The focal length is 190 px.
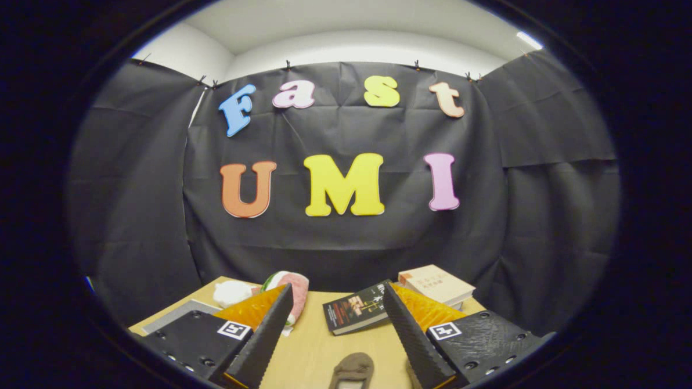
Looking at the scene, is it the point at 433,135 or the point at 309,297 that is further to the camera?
the point at 433,135

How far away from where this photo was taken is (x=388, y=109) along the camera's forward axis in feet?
2.769

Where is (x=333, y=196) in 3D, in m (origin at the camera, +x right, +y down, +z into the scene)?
(-0.055, 0.010, 0.819)

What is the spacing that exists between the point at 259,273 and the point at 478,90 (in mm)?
1856

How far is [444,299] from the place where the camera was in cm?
38.3

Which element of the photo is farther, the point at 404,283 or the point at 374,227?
the point at 374,227

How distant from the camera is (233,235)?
2.667 feet

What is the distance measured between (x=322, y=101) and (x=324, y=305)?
104.7 cm

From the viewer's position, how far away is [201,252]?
798 millimetres

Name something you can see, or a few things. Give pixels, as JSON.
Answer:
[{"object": "desk", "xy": [311, 349]}, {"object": "brown shoe", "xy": [349, 376]}, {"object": "ceiling lamp", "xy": [527, 40]}]

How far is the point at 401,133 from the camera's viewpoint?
0.836 m

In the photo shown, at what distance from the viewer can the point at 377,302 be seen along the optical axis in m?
0.473

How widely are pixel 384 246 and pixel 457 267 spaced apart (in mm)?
437

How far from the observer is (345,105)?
856 millimetres

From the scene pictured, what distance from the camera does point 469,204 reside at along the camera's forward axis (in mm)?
792

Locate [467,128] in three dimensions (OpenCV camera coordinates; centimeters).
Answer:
(66.2, -42.7, 80.5)

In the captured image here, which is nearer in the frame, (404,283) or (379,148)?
(404,283)

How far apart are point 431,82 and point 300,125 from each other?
854 mm
